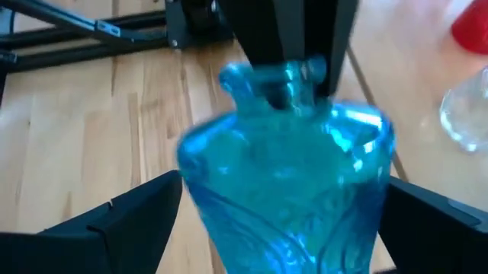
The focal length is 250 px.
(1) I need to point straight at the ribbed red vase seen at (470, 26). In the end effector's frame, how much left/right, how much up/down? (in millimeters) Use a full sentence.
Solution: It's 217 millimeters to the right and 74 millimeters up in the gripper's frame.
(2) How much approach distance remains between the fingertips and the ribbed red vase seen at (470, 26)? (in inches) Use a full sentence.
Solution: The fingertips would come level with the ribbed red vase seen at (470, 26) after a forward move of 7 inches.
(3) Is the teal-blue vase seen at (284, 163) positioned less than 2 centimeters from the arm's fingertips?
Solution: nope
